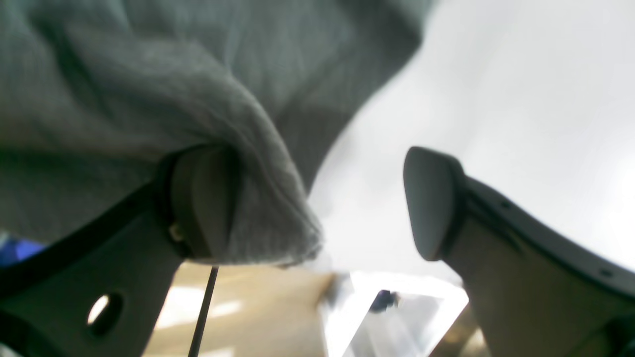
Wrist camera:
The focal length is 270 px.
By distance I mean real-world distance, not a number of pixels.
distance from the spot at pixel 290,311 to the spot at pixel 219,301 ... 0.3m
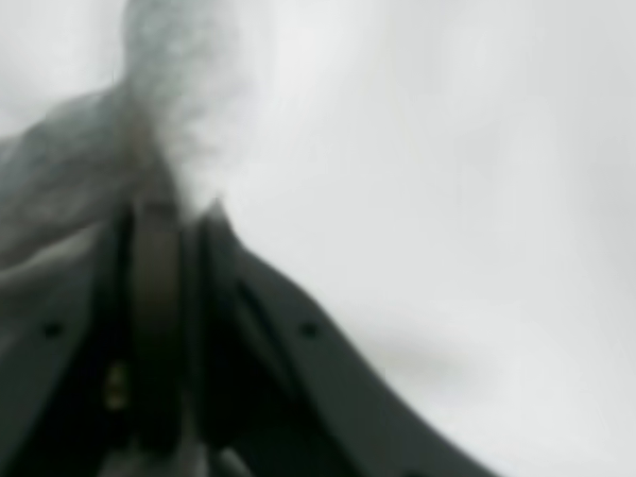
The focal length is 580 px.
distance from the spot at pixel 628,245 to the spot at pixel 178,193 ... 0.1m
